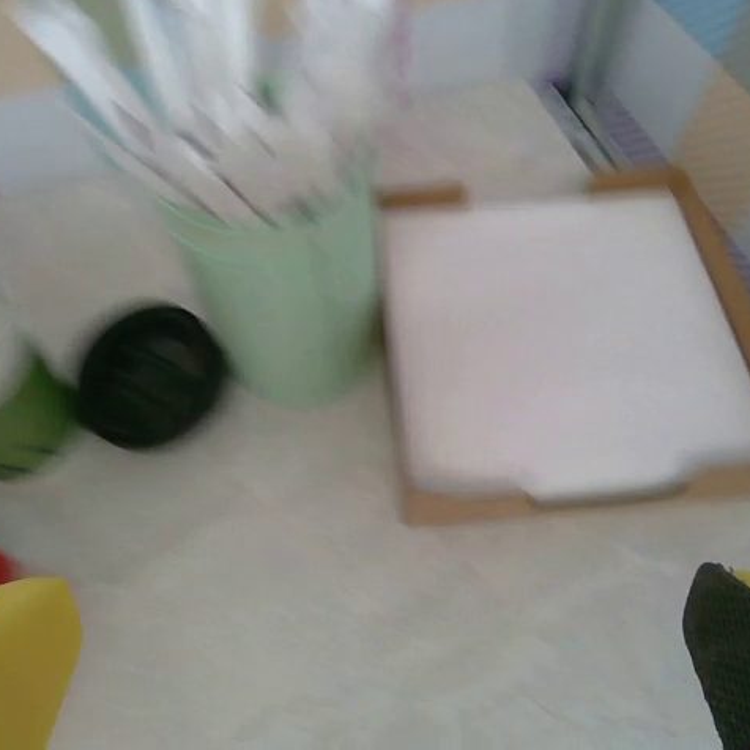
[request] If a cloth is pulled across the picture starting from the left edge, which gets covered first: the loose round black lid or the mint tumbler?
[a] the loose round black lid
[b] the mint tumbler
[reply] a
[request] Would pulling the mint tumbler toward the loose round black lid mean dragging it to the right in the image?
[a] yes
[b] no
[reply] b
